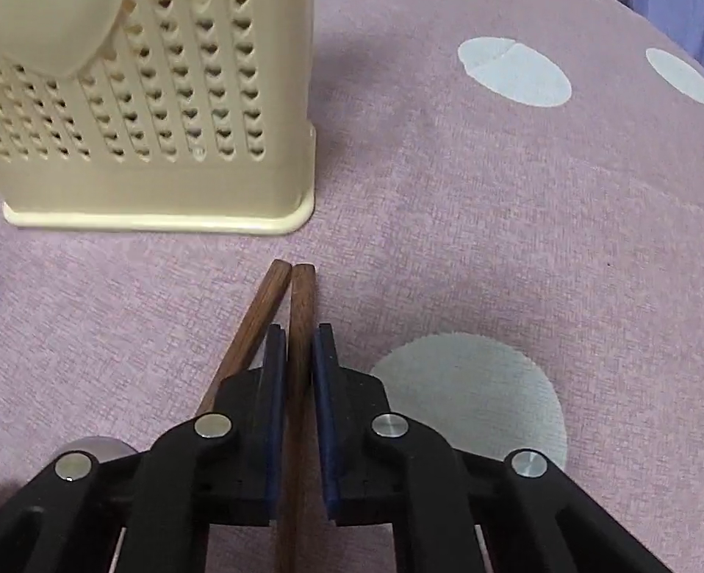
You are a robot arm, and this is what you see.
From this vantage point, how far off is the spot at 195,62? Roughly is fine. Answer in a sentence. The spot at 195,62 sits 9 centimeters from the camera.
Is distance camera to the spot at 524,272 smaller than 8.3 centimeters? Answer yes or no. No
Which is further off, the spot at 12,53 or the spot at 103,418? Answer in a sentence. Of the spot at 12,53 and the spot at 103,418, the one farther from the camera is the spot at 103,418.
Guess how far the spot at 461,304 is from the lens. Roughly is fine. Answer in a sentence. By my estimate, the spot at 461,304 is 15 centimeters from the camera.
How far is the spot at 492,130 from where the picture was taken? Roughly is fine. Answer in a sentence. Measured from the camera, the spot at 492,130 is 20 centimeters away.
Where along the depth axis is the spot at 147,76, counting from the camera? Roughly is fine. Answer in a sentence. From the viewpoint of this photo, the spot at 147,76 is 10 centimeters away.
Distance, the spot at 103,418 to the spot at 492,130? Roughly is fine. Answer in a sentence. The real-world distance between the spot at 103,418 and the spot at 492,130 is approximately 20 centimeters.
